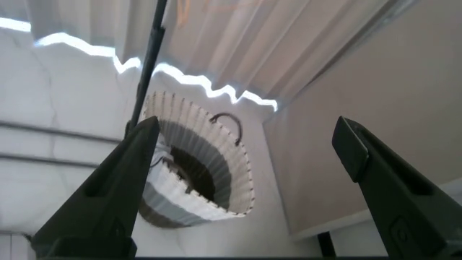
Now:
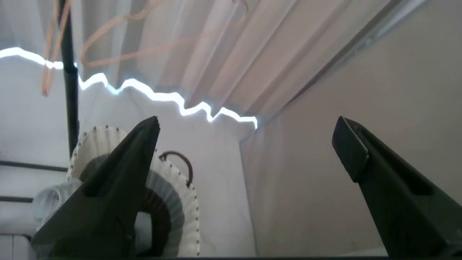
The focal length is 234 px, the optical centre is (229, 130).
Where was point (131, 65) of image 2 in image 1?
[165, 49]
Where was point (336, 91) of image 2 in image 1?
[358, 66]
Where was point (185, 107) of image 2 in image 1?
[213, 88]
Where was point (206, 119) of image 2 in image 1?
[230, 102]
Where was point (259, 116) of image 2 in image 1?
[279, 99]
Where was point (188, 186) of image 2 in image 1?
[236, 145]
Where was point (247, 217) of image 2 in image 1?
[274, 189]
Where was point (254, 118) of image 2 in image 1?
[274, 100]
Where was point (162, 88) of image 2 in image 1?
[192, 71]
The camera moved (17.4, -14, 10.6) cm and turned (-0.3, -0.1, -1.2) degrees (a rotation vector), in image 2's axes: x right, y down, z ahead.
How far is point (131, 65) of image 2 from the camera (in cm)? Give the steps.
Match in image 1: (165, 49)
Lens distortion: small
Without the rotation = (165, 49) rotated by (0.3, 0.1, 1.2) degrees = (167, 46)
Disparity in x = 167 - 131 = 36 px
Pixels from centre = 167 - 229 = -62 px
Depth = (focal length · move right - pixels from centre · move ahead) / disparity = (234 · 17.4 - (-62) · 10.6) / 36 = (4071.6 - (-657.2)) / 36 = 4728.8 / 36 = 131.4 cm
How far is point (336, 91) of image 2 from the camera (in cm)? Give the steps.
Match in image 1: (358, 66)
Lens distortion: small
Without the rotation = (358, 66) rotated by (0.3, 0.1, 1.2) degrees = (360, 67)
Disparity in x = 360 - 336 = 24 px
Pixels from centre = 360 - 229 = 131 px
Depth = (focal length · move right - pixels from centre · move ahead) / disparity = (234 · 17.4 - 131 · 10.6) / 24 = (4071.6 - 1388.6) / 24 = 2683 / 24 = 111.8 cm
